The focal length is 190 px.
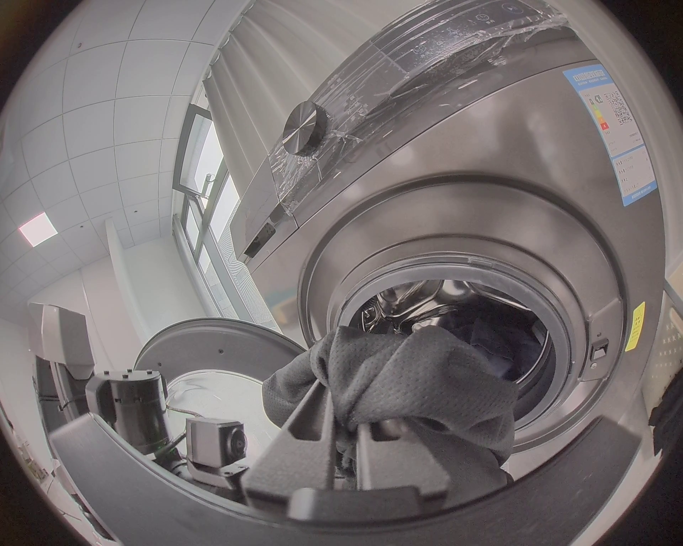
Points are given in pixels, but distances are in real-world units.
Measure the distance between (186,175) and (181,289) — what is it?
2070mm

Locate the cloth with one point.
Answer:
(426, 377)

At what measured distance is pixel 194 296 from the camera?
2935 millimetres

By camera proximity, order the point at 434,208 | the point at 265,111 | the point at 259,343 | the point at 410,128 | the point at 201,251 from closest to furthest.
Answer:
1. the point at 410,128
2. the point at 434,208
3. the point at 259,343
4. the point at 265,111
5. the point at 201,251

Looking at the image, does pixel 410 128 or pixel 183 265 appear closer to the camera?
pixel 410 128

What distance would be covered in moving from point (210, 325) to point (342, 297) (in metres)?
0.223

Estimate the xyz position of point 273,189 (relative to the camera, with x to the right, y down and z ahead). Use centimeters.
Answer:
(-8.9, -11.0, 22.3)

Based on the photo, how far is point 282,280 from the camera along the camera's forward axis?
29.7 cm

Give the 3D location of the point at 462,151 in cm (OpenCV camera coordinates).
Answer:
(8.9, -8.9, 10.5)

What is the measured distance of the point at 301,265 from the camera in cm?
25.4

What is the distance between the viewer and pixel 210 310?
294.2 cm

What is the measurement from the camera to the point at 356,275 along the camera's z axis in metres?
0.220

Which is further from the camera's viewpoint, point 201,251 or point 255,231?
point 201,251

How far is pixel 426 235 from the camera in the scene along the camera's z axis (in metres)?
0.158

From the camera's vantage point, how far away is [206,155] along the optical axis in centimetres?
173.5

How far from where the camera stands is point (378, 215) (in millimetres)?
174

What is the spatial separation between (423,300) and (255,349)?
0.419m

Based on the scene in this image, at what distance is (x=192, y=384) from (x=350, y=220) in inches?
13.99
